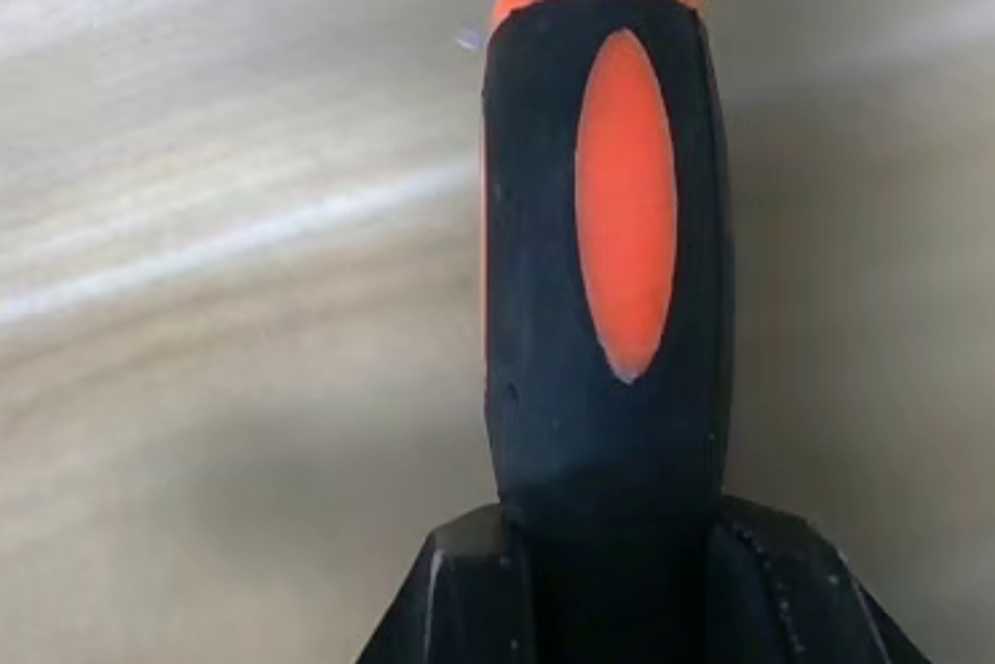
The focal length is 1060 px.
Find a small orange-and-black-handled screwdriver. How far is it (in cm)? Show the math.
Position in the image: (603, 255)
Opposite edges: (501, 497), (718, 493)
Span in pixels = √((718 − 501)² + (497 − 493)²) = 217 px
True span ≈ 1.8 cm
Distance = focal length × true span / span in pixels = 1060 × 1.8 / 217 = 8.8 cm
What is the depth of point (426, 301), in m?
0.132
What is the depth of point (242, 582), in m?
0.126
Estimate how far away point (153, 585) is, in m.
0.127
